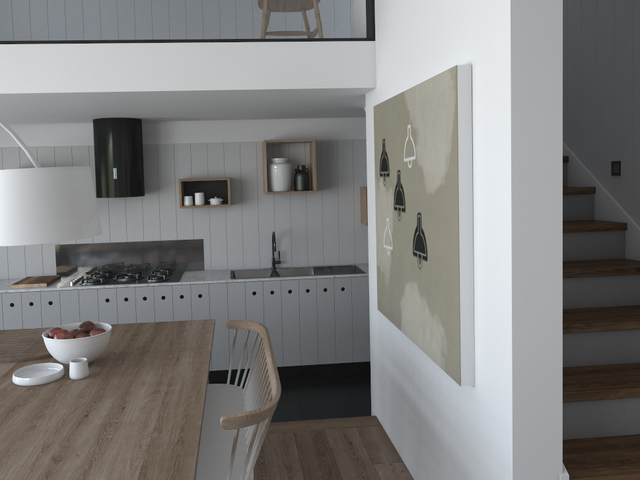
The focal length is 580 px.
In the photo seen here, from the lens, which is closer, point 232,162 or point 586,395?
point 586,395

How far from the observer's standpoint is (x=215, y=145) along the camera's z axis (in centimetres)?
534

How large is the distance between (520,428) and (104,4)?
3.15 metres

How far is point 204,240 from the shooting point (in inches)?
214

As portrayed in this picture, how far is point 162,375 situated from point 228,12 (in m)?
2.19

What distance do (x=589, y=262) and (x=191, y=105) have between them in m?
2.77

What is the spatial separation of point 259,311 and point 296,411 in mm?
946

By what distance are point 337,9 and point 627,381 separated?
2.57 m

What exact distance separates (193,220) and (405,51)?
3.02 m

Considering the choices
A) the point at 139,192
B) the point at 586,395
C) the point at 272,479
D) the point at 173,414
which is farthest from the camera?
the point at 139,192

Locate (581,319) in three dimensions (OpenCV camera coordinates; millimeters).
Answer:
(1173, 353, 2715)

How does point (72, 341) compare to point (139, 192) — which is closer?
point (72, 341)

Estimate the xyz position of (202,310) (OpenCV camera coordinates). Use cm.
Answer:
(-99, 60, 492)

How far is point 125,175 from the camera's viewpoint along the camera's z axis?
4873mm

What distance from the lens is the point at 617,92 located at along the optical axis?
3.25 m

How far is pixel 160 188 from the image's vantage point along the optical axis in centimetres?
531

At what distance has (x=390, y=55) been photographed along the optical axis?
10.7 feet

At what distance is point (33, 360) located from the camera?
284cm

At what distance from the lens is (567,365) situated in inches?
105

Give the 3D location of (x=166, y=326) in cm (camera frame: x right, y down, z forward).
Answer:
(-91, 51, 345)

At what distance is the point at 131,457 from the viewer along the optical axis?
6.08 feet

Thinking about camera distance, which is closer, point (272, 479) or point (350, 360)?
point (272, 479)

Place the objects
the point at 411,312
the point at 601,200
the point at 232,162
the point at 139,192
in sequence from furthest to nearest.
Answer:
the point at 232,162, the point at 139,192, the point at 601,200, the point at 411,312
